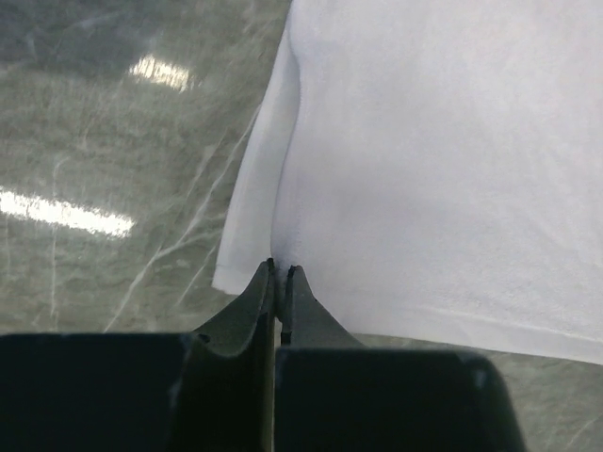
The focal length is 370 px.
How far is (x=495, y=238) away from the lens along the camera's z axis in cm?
27.2

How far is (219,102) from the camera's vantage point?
0.714ft

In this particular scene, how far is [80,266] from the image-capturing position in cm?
22.1

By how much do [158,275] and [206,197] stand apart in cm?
6.0

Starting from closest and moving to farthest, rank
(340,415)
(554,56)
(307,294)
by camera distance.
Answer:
(340,415) < (307,294) < (554,56)

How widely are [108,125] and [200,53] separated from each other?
6.6 centimetres

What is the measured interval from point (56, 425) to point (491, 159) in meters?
0.278

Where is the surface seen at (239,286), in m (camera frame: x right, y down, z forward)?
(-0.041, 0.040, 0.253)

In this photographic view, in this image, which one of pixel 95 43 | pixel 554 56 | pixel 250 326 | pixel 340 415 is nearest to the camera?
pixel 340 415

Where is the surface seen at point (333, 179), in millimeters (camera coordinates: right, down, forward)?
(21, -31, 238)

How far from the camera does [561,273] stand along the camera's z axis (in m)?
0.291

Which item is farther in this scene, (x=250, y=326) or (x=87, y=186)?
(x=87, y=186)

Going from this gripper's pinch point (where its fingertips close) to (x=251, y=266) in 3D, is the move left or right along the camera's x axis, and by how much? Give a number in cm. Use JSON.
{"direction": "left", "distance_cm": 2.7}

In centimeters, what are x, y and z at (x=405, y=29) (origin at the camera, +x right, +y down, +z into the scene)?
(6.2, -11.8, 21.6)

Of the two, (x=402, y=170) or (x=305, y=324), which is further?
(x=402, y=170)

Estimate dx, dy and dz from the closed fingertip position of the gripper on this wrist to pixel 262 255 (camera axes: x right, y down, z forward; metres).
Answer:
(-0.020, 0.001, 0.100)

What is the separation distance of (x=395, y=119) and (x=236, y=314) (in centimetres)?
18.3

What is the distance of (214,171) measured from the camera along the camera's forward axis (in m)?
0.228

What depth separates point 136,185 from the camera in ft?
0.714

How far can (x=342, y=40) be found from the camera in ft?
0.701

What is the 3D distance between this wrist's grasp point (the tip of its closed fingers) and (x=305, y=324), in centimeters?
6.4

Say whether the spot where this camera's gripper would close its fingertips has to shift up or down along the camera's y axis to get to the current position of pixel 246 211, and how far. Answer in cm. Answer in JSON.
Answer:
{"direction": "up", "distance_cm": 2.9}

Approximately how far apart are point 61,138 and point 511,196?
0.956 ft

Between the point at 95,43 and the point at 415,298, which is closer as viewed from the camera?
the point at 95,43

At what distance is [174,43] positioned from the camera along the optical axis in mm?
203

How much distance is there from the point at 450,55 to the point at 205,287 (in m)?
0.215

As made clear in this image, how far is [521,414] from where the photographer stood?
38.3cm
